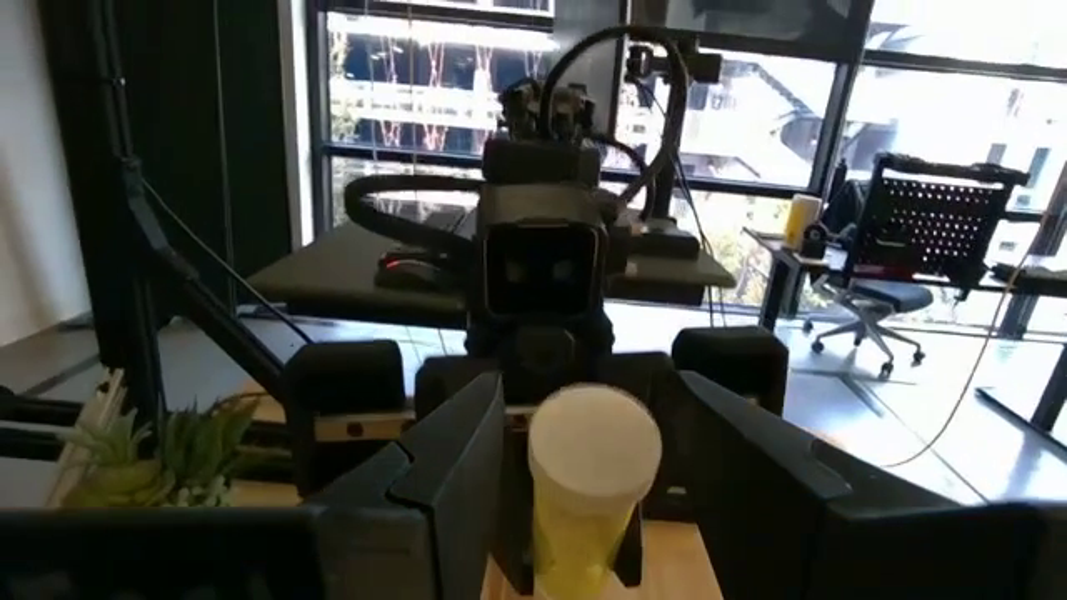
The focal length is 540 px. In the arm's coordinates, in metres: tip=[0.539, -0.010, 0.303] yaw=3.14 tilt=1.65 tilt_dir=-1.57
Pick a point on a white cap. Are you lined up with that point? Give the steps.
White cap: pixel (592, 447)
Spot straight below the gripper: (595, 397)
Gap right in the image ≈ 0.000 m
Gap up in the image ≈ -0.011 m
Image right, in the arm's axes = (cos(yaw), sin(yaw)) = (cos(3.14), sin(3.14)) = (-1.000, 0.002)
Image up, in the arm's axes = (-sin(yaw), cos(yaw)) = (-0.002, -1.000)
Move = gap right × image right + gap up × image up = 0.000 × (-1.000, 0.002) + (-0.011) × (-0.002, -1.000) = (0.000, 0.011) m
Goal = tip + move = (0.539, -0.010) + (0.000, 0.011) = (0.539, 0.001) m
Distance to move = √(0.000² + 0.011²) = 0.011 m
Lined up (within 0.02 m)? 0.011 < 0.02, so yes
